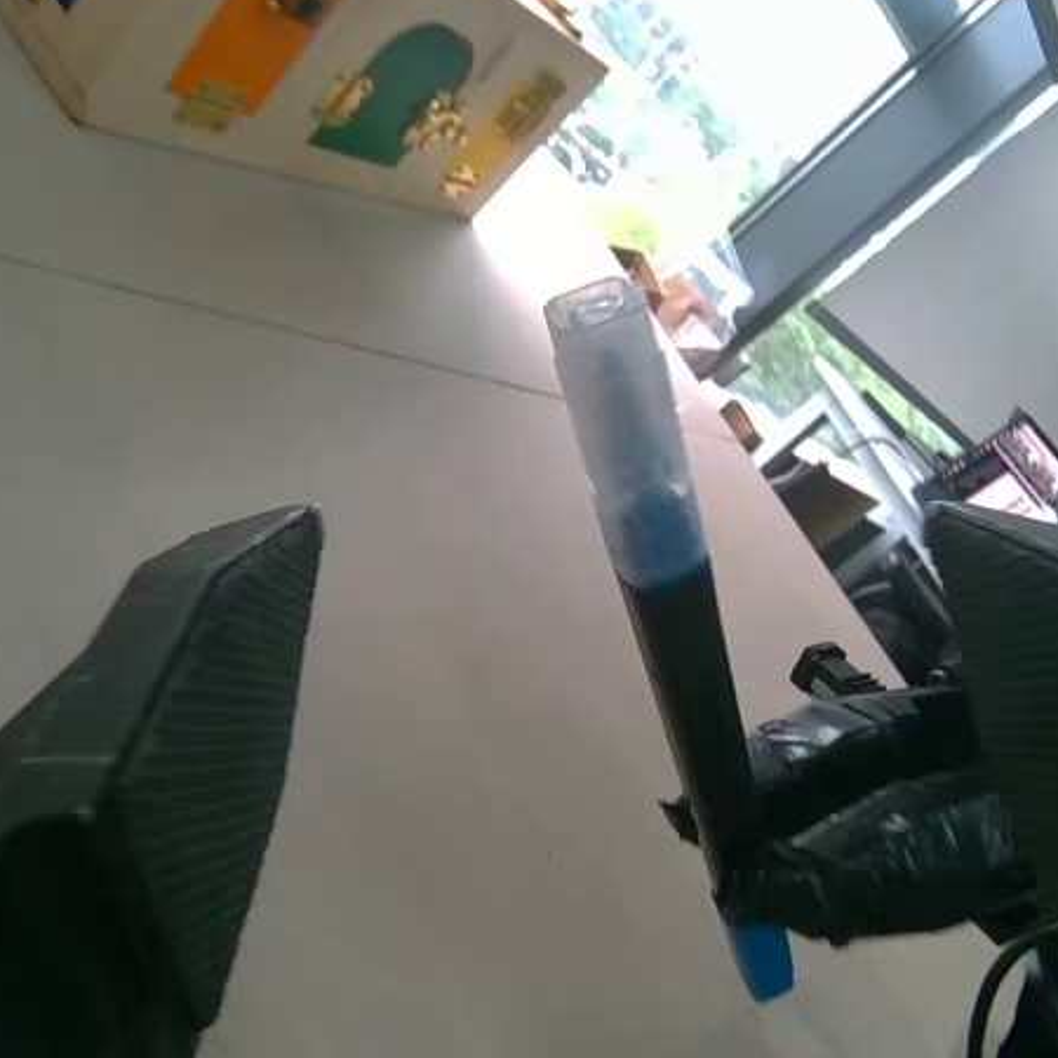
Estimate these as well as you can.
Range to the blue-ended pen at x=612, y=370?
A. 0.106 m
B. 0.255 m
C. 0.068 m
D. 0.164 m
A
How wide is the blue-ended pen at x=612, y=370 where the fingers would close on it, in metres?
0.011 m.
